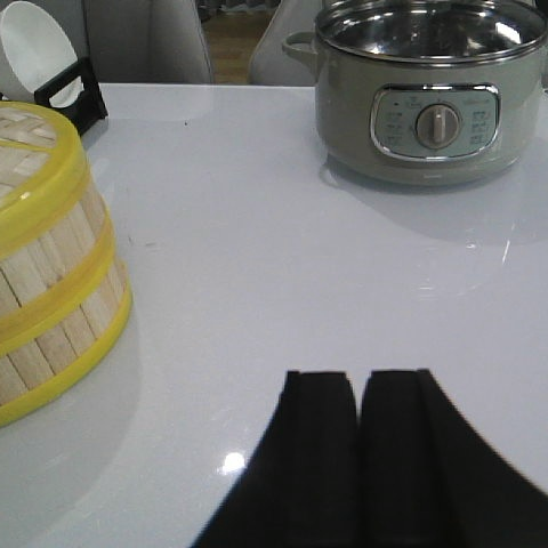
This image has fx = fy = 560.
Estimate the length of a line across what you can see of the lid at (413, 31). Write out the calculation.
Real size ≈ 23.0 cm
Endpoints: (317, 31), (546, 31)
Apparent size = 546 - 317 = 229 px
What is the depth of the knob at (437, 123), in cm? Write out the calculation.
Real size ≈ 4.1 cm
Endpoints: (437, 104), (437, 148)
Apparent size = 148 - 104 = 44 px
Depth = focal length · real size / apparent size = 560 · 4.1 / 44 = 52.2 cm
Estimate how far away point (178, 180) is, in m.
0.628
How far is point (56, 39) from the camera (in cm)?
69.5
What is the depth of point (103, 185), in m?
0.622
